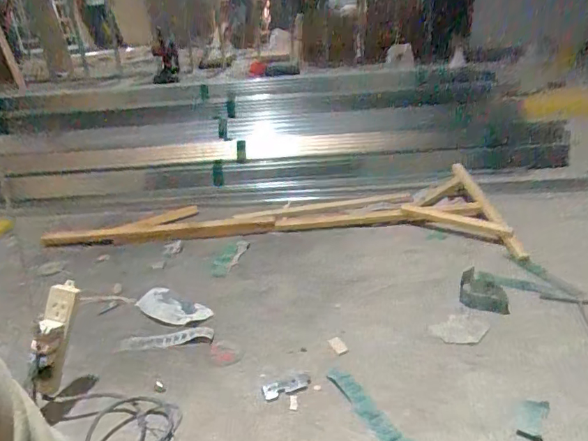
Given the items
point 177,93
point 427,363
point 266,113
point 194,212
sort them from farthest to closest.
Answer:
point 266,113
point 177,93
point 194,212
point 427,363

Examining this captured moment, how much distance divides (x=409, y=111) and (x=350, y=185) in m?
0.56

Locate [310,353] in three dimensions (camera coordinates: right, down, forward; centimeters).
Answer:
(3.7, 28.9, 101.1)

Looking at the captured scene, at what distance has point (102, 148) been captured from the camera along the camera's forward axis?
76.93 inches

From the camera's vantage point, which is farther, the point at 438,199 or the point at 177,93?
the point at 177,93

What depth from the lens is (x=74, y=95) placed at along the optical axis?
2128 millimetres

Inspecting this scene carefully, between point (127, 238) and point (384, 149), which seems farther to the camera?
point (384, 149)

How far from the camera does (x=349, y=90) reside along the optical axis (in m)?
2.28

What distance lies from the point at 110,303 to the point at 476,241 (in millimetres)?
1053

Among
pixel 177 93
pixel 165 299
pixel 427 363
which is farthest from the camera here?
pixel 177 93

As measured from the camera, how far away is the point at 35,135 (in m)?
2.05

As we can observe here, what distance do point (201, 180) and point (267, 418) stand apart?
119.5 centimetres

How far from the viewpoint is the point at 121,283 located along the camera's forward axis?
53.12 inches

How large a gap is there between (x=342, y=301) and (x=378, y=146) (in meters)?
1.01

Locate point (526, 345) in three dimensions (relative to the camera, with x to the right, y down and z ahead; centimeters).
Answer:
(48.7, 26.0, 97.1)

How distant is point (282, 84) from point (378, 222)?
4.038ft

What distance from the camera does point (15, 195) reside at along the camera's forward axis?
72.06 inches

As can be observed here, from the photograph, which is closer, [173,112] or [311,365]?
[311,365]

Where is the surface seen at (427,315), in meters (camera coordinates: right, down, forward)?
(0.308, 0.220, 1.075)

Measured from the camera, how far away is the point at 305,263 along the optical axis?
4.565 ft

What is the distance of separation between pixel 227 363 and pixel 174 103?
4.977ft

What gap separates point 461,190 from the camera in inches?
63.69

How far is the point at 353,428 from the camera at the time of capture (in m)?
0.82
